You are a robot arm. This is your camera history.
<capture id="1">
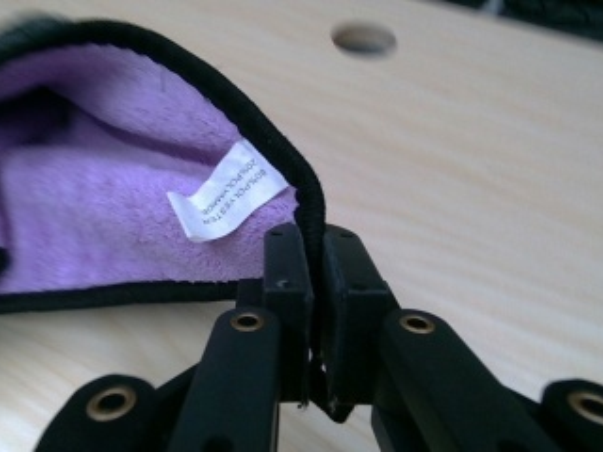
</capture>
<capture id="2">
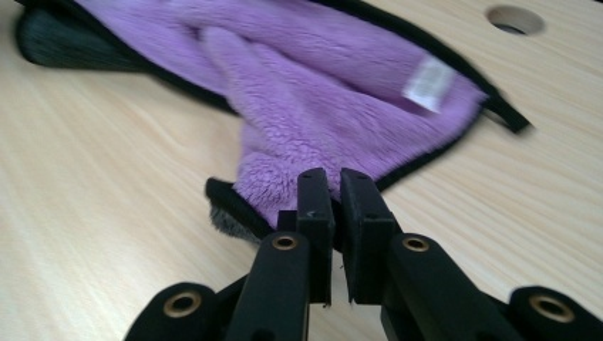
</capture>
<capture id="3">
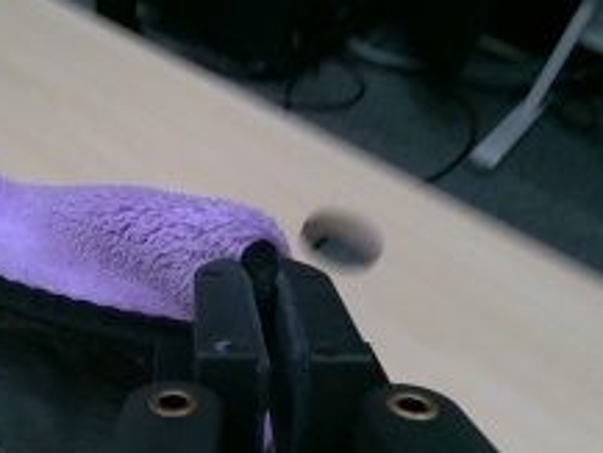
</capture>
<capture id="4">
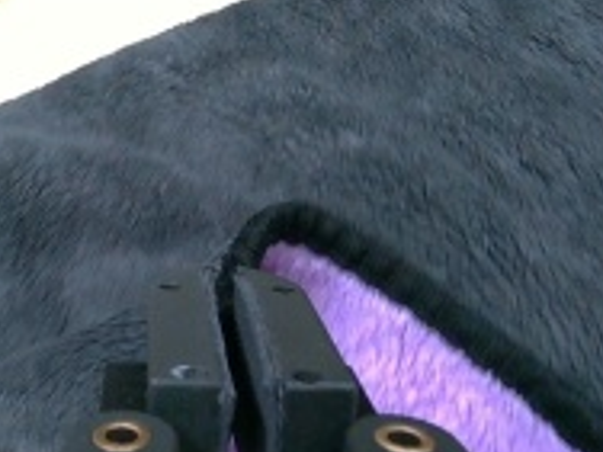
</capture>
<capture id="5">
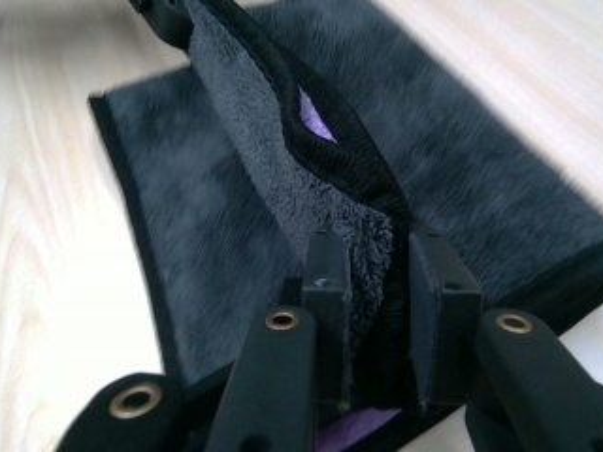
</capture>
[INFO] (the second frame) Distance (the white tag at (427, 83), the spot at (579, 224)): 111 millimeters
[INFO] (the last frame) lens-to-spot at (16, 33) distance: 286 millimeters
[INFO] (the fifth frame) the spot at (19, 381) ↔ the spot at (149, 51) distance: 190 millimeters
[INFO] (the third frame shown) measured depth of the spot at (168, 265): 129 millimeters
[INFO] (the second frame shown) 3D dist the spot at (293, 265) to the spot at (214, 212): 89 millimeters
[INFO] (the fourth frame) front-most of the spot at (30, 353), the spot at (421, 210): The spot at (30, 353)
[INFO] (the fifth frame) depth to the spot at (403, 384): 88 millimeters
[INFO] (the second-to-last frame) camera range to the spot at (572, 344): 168 millimeters
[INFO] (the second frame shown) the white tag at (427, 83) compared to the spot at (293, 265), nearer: The spot at (293, 265)
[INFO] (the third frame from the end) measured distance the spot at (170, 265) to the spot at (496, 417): 235 millimeters
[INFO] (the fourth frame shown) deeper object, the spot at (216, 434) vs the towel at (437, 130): The towel at (437, 130)
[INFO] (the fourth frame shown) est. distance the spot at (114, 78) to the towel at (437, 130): 98 millimeters
